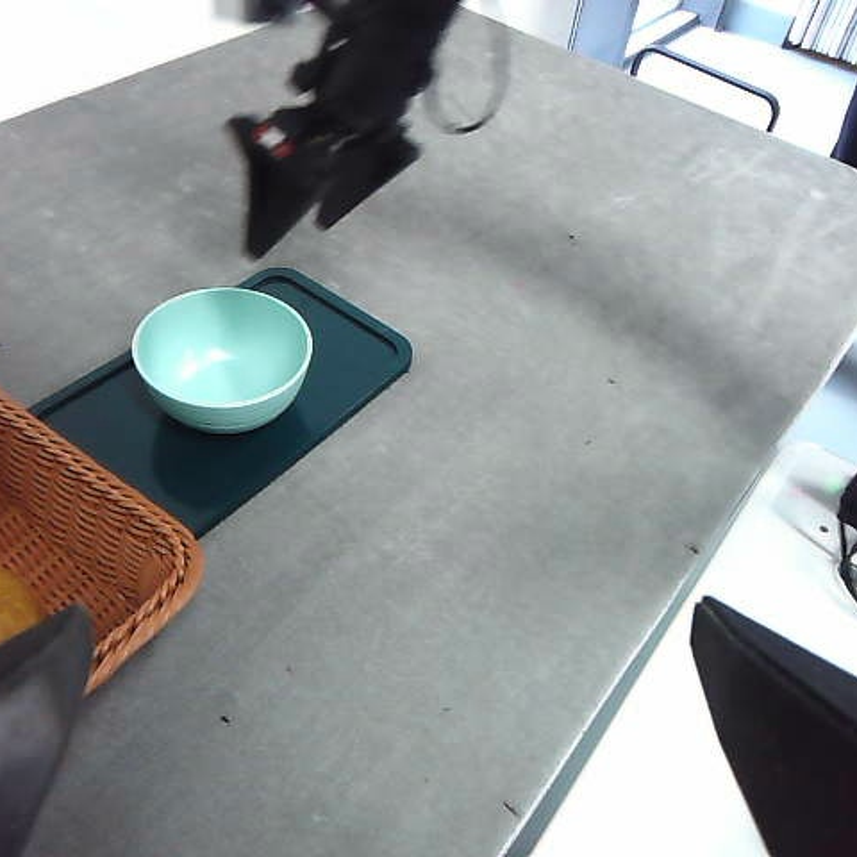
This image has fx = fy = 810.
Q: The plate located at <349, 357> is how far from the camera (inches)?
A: ~25.4 in
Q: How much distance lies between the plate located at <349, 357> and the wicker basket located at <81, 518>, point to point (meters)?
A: ~0.249 m
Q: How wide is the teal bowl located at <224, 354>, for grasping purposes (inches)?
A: ~4.7 in
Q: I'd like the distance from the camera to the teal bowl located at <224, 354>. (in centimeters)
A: ~61.4 cm
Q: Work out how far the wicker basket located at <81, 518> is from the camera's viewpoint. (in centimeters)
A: ~47.8 cm
